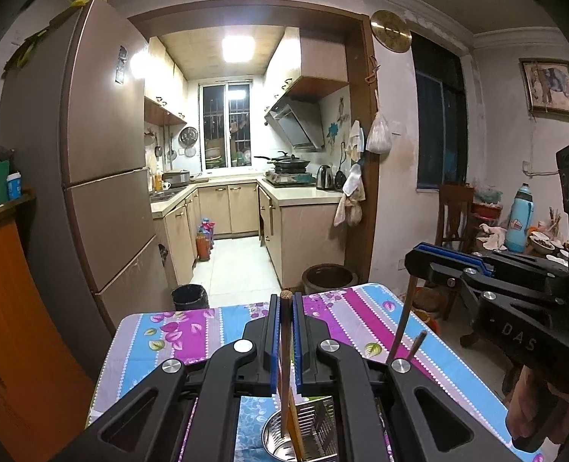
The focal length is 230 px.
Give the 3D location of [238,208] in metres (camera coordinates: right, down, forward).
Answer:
(-0.589, -0.298, 2.977)

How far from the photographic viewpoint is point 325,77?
4.426 feet

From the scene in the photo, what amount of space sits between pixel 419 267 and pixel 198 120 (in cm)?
351.0

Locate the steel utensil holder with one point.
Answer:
(276,439)

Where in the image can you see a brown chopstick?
(284, 363)

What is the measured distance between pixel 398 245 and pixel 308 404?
1573mm

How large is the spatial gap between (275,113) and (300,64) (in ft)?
3.993

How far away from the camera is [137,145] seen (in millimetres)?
856

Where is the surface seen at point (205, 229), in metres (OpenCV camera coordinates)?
(-0.921, -0.019, 2.635)

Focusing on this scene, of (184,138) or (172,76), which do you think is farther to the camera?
(184,138)

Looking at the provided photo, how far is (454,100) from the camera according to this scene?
140.6 centimetres

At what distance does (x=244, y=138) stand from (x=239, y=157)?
11.92 inches

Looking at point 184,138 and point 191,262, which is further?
point 184,138

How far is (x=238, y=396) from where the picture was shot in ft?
0.211

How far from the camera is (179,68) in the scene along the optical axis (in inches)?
84.12

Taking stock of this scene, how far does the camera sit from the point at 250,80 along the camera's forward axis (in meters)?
2.898

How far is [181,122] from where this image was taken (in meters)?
2.681

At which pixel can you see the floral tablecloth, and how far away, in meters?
(195, 333), 0.478 meters

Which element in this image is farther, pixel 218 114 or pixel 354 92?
pixel 218 114

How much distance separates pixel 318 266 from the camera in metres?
1.707
